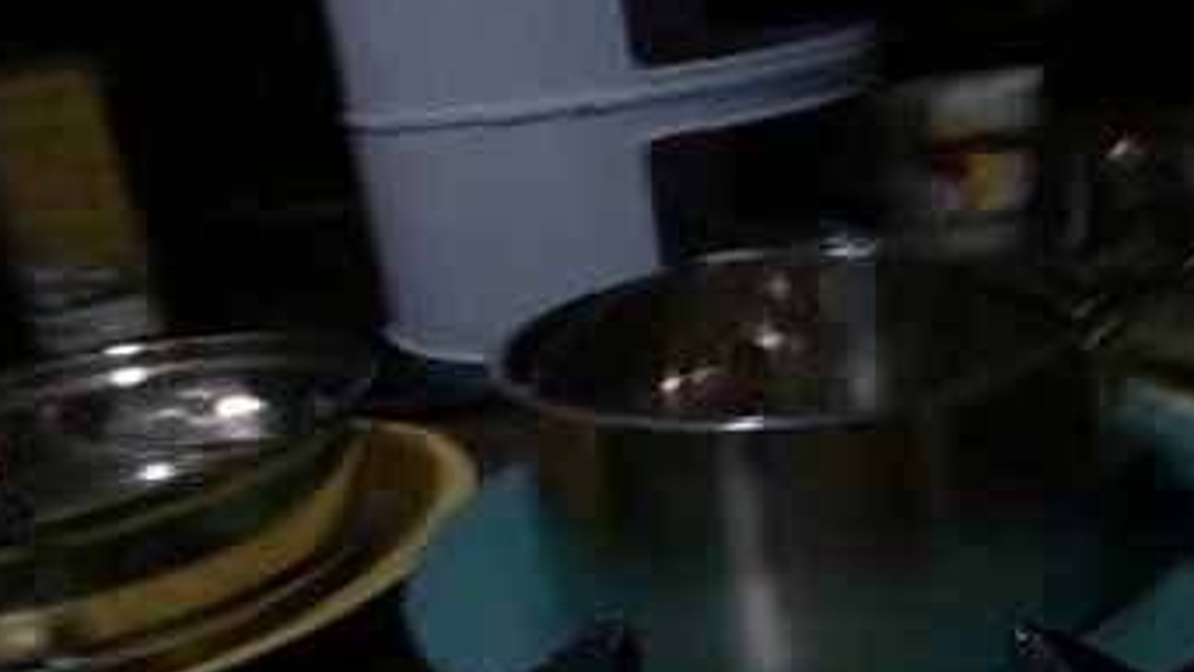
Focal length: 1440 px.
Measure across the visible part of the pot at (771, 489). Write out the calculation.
Real size ≈ 12.2 cm
Edge pixels: (561, 556), (1102, 385)
Size in the image = sqrt((1102 - 561)^2 + (556 - 385)^2) = 567 px
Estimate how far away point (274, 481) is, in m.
0.361
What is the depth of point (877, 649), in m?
0.292
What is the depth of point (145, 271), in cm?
74.8
